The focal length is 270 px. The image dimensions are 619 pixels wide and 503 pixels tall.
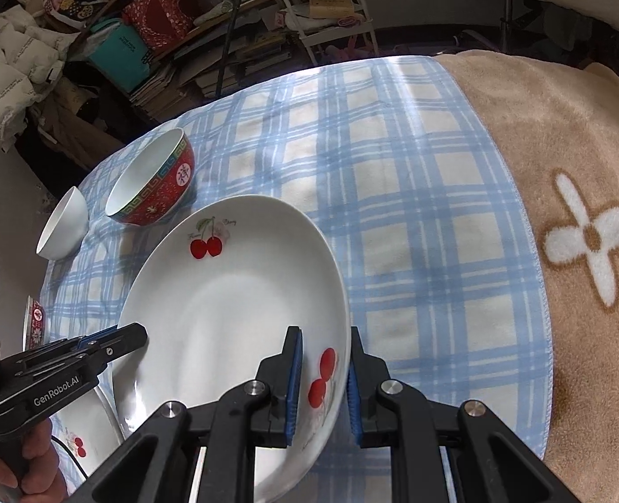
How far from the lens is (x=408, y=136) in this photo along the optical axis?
183mm

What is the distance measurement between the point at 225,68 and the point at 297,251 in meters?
0.963

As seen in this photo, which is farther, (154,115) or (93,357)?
(154,115)

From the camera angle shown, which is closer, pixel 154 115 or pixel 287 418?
pixel 287 418

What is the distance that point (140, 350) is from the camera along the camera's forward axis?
0.168 m

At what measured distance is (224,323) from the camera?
0.163 metres

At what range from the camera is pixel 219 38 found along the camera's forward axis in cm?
71.2

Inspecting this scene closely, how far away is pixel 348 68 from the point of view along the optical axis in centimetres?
25.6

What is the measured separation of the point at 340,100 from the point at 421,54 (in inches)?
36.90

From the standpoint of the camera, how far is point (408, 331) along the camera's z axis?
13.9 centimetres

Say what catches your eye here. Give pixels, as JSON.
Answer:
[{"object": "beige flower blanket", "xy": [589, 237]}, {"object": "small red-rimmed dish", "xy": [33, 321]}]

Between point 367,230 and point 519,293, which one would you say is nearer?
point 519,293

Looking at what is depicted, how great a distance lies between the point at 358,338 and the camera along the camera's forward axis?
0.104 m

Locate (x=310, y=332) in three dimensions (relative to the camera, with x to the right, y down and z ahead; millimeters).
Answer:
(0, 40, 131)

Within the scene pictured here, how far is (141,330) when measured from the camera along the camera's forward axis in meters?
0.171

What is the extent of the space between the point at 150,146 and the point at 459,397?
359 millimetres

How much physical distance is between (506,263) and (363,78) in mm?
220

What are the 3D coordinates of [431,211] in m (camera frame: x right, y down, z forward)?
(0.074, -0.025, 0.155)
